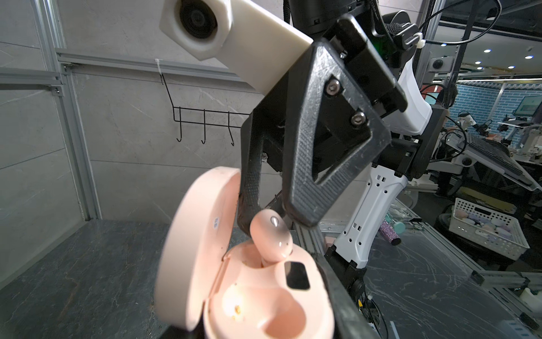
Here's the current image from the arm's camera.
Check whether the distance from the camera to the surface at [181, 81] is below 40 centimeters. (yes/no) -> no
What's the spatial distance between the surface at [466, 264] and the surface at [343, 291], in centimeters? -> It's about 87.8 centimeters.
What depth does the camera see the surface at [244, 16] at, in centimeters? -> Approximately 10.5 centimeters.
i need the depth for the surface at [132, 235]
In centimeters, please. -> The camera is 59.2 centimeters from the surface at [132, 235].
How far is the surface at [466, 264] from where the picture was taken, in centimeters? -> Its depth is about 62.3 centimeters.
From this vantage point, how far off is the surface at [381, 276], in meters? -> The depth is 0.547 meters.
